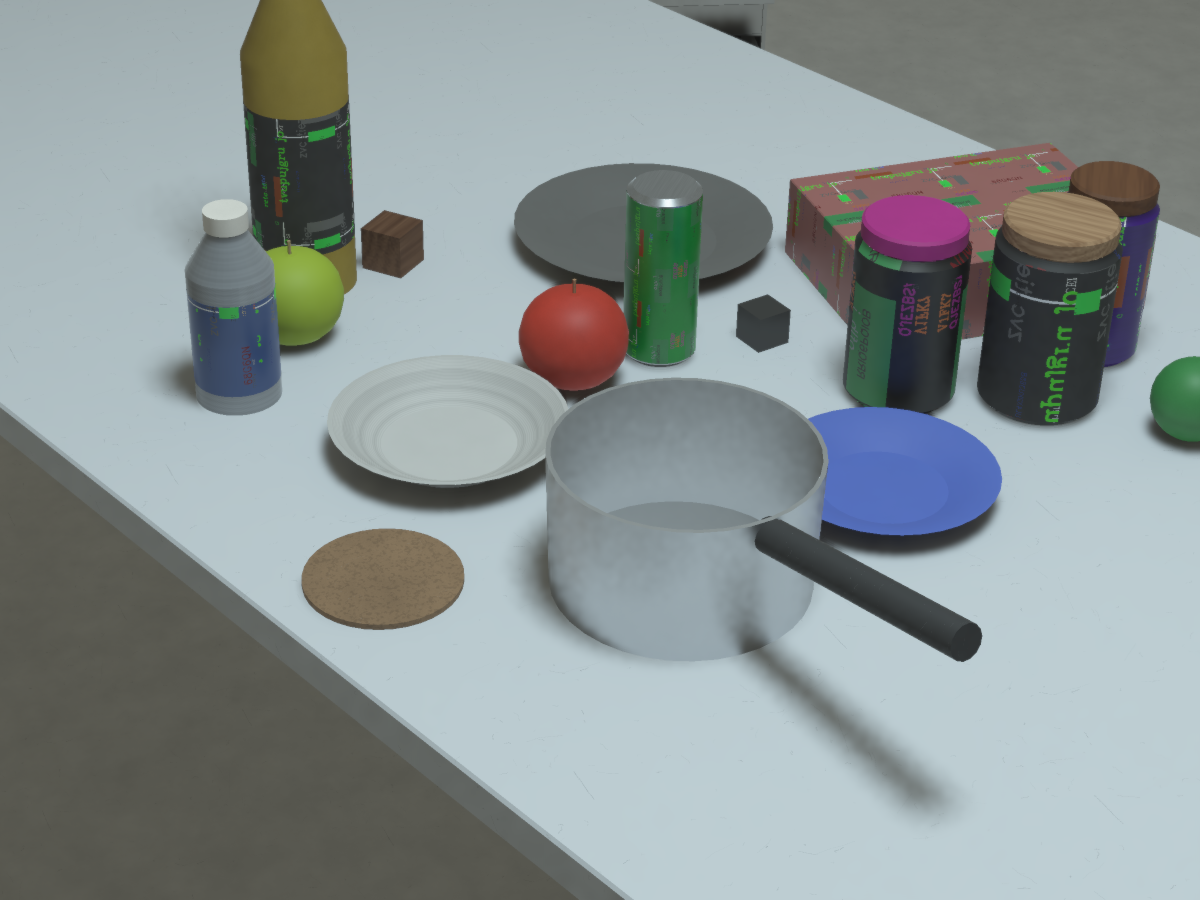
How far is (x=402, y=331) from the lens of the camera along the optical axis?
1676mm

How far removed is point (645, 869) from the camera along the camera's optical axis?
121.0 cm

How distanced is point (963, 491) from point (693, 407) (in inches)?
7.54

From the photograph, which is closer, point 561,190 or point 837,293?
point 837,293

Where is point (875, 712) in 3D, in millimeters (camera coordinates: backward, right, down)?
(-1321, 159, 151)

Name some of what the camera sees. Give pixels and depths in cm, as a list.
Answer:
- jar [1050,308]: 152.7 cm
- plate [903,471]: 152.5 cm

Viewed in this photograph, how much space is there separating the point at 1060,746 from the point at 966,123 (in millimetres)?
2691

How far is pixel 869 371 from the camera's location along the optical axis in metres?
1.57

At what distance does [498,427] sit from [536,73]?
0.60m

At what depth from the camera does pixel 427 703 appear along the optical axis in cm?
132.1

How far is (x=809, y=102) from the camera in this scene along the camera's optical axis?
202.4 centimetres

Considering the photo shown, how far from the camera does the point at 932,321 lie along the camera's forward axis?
1544 millimetres

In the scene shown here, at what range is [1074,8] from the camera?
4.30m

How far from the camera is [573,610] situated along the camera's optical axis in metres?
1.38

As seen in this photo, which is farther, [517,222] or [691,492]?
[517,222]

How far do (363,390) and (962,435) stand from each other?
408 millimetres

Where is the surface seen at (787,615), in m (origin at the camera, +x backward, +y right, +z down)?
(-1.374, 0.113, 0.099)

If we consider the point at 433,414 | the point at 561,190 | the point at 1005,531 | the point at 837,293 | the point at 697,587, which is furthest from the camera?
the point at 561,190
